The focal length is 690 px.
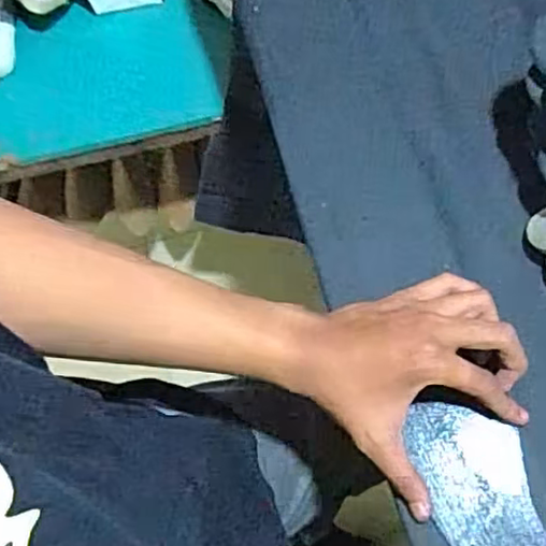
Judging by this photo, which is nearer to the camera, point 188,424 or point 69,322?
point 69,322

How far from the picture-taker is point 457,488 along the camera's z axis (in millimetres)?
436

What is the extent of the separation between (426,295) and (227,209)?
0.701 meters

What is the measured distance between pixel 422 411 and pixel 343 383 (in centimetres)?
6.9

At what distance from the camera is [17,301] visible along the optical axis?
1.263 feet

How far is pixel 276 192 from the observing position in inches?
43.26

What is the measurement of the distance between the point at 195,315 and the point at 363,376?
110mm

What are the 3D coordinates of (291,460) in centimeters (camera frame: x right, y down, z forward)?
(1.8, 16.7, 60.8)

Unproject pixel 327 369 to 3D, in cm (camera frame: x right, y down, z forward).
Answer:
(3.5, 6.2, 43.6)

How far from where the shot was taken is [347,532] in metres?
1.177

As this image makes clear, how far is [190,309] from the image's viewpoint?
429mm

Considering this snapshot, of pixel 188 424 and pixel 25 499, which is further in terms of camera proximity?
pixel 188 424

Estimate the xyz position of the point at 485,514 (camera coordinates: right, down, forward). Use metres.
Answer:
(0.137, 0.157, 0.425)

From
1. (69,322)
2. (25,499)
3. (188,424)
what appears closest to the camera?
(25,499)

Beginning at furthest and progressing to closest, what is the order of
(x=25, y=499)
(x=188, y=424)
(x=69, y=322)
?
(x=188, y=424), (x=69, y=322), (x=25, y=499)

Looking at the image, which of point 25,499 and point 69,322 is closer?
point 25,499

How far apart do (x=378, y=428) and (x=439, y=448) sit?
5.6 cm

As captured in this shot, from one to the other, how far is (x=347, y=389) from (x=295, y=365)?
37mm

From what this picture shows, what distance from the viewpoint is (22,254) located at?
38.4cm

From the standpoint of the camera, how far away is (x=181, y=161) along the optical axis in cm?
125.5

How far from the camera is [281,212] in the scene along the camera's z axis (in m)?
1.114

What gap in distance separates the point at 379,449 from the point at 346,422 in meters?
0.027

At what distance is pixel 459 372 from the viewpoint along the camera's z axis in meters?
0.415
